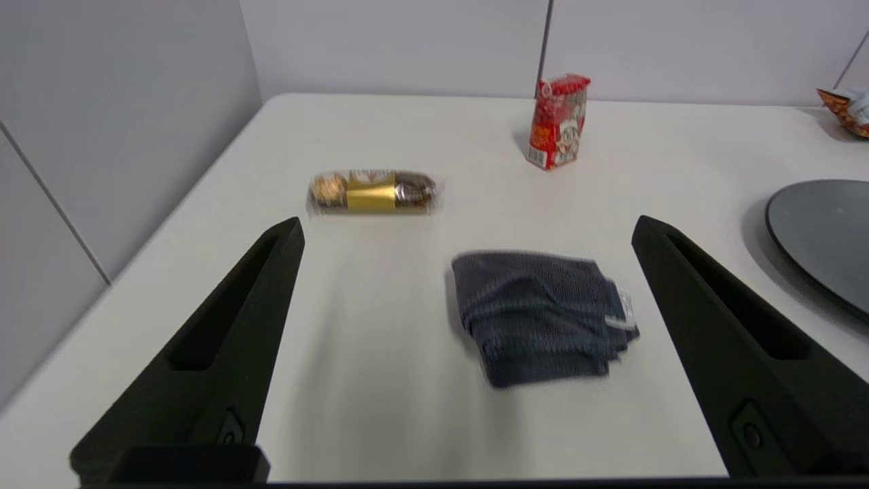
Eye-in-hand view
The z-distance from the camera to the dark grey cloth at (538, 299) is 26.6cm.
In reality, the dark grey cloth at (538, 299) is 10.1cm wide.
